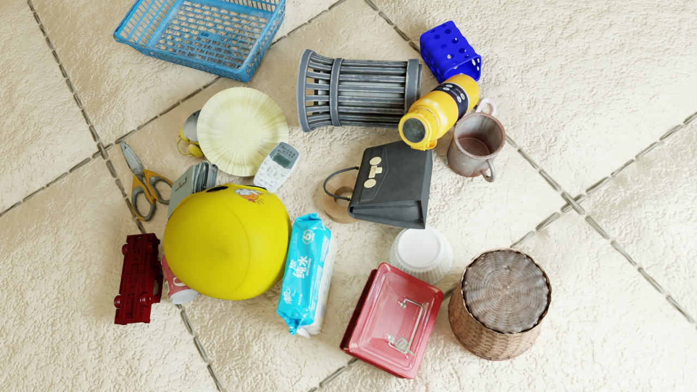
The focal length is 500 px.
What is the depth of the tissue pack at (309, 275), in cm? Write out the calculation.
Edges: (315, 213), (293, 335)
Real size parallel to the image plane ≈ 21.7 cm
Apparent size = sqrt((315 - 293)^2 + (335 - 213)^2) = 124 px
Distance from the camera = focal length * real size / apparent size = 500 * 21.7 / 124 = 87.5 cm
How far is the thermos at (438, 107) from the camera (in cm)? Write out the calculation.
Edges: (471, 77), (406, 143)
Real size parallel to the image plane ≈ 17.0 cm
Apparent size = sqrt((471 - 406)^2 + (143 - 77)^2) = 93 px
Distance from the camera = focal length * real size / apparent size = 500 * 17.0 / 93 = 91.4 cm
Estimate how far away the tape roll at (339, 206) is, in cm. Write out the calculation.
Edges: (344, 172), (344, 224)
Real size parallel to the image plane ≈ 10.1 cm
Apparent size = 224 - 172 = 52 px
Distance from the camera = focal length * real size / apparent size = 500 * 10.1 / 52 = 97.1 cm
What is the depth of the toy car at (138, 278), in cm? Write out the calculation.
Edges: (146, 233), (133, 323)
Real size parallel to the image plane ≈ 17.3 cm
Apparent size = sqrt((146 - 133)^2 + (323 - 233)^2) = 91 px
Distance from the camera = focal length * real size / apparent size = 500 * 17.3 / 91 = 95.1 cm
